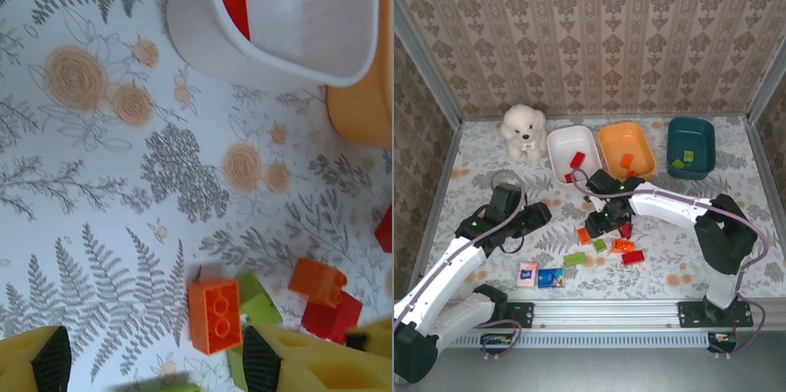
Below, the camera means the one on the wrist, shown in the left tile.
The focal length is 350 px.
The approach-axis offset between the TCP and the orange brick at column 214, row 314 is 0.122 metres.
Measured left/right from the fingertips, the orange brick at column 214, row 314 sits 0.044 metres to the right.
